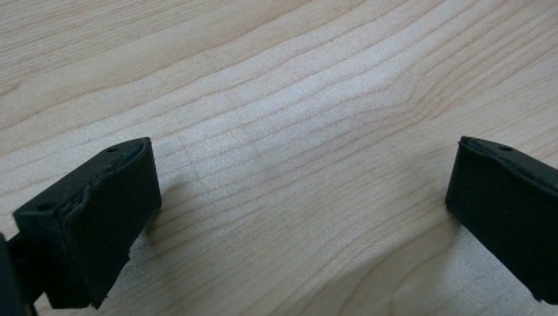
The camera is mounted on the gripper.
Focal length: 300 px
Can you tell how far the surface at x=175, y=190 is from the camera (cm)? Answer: 9.7
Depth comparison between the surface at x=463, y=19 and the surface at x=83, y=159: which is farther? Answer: surface at x=463, y=19
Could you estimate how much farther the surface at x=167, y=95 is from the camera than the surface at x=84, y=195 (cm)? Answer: 5.1
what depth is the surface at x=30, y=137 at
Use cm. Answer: 10.4
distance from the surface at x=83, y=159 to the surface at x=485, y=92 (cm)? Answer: 14.9
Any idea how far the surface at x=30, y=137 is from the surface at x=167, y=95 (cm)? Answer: 4.9
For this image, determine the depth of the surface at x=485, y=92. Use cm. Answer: 11.2
